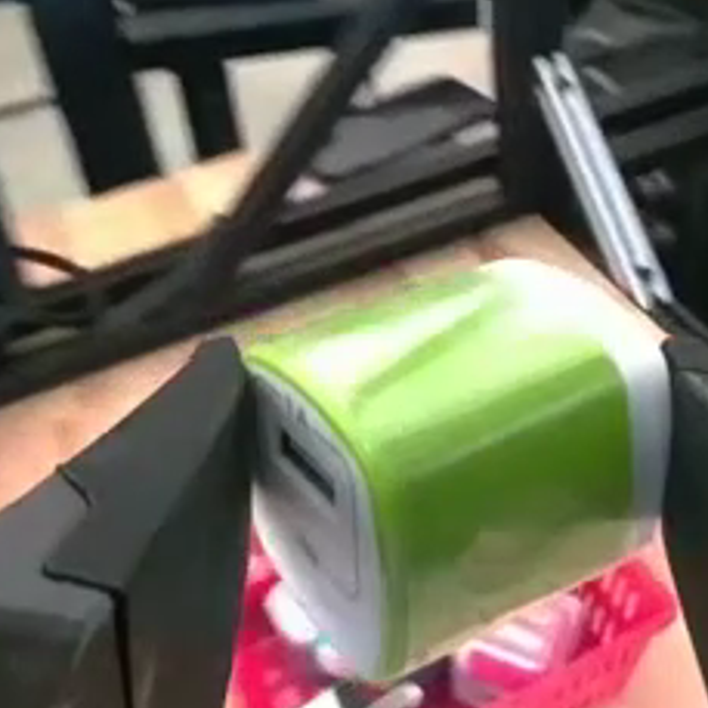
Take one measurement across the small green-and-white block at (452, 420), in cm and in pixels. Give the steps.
True size ≈ 3.2 cm
Endpoints: (404, 288), (521, 607)
Apparent size = √((521 − 404)² + (607 − 288)²) = 340 px
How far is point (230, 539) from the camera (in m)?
0.085
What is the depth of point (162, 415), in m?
0.084
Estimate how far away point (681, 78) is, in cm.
70.4
